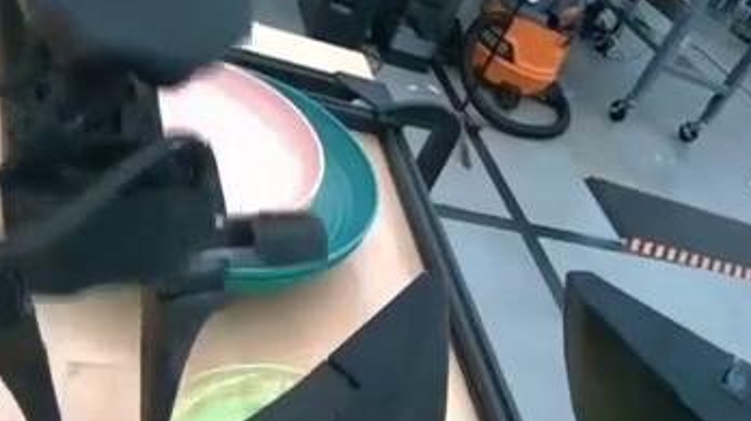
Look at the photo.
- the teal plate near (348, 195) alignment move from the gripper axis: Left by 7.8 cm; down by 14.7 cm.
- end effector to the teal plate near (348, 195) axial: 41.0 cm.
